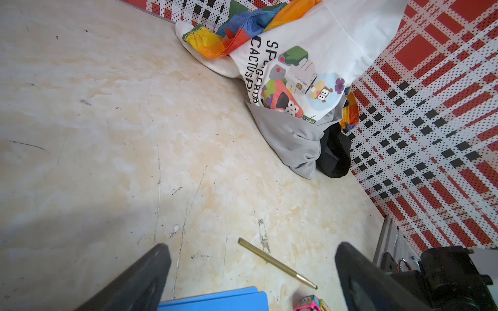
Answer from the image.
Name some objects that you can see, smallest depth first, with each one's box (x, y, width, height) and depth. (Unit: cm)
gold pen: [238, 238, 80, 51]; 24.5 cm
white printed t-shirt: [230, 0, 176, 123]; 36.1 cm
rainbow colored cloth: [182, 0, 139, 59]; 36.2 cm
gray cloth: [246, 96, 101, 83]; 38.0 cm
black cloth: [316, 123, 35, 55]; 48.0 cm

